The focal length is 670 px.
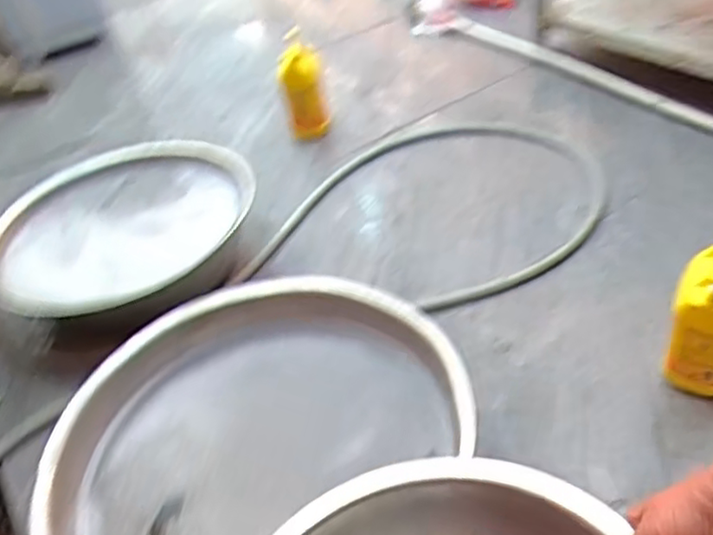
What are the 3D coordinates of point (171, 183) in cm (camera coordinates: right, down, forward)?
(-50.9, -23.3, 190.1)

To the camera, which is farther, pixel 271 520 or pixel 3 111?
pixel 3 111

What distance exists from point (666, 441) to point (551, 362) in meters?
0.281

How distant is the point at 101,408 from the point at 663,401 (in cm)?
110.3

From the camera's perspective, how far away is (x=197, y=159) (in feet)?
6.329

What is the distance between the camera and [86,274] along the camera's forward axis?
1.625m

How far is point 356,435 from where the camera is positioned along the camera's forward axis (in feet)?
4.038

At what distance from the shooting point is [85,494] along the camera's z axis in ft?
3.828

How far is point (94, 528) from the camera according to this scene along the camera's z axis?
114.0cm

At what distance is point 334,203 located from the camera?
2.013 m

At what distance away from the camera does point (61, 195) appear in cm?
191.8

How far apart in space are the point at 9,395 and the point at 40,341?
0.142 meters

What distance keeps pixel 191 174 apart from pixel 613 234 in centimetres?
116.6

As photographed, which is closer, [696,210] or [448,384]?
[448,384]

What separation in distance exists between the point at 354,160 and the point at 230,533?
50.13 inches

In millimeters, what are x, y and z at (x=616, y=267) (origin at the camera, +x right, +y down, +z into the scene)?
(654, 1, 1630)

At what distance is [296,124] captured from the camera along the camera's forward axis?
226.0 cm

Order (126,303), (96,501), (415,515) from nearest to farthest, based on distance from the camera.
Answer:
1. (415,515)
2. (96,501)
3. (126,303)

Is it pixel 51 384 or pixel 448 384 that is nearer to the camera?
pixel 448 384

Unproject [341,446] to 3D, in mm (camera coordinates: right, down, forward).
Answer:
(-25, 323, 1224)

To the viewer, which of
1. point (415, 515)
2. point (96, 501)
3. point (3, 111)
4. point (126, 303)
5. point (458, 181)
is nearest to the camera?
point (415, 515)

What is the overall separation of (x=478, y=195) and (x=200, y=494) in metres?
1.138

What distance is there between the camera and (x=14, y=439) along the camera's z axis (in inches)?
60.27
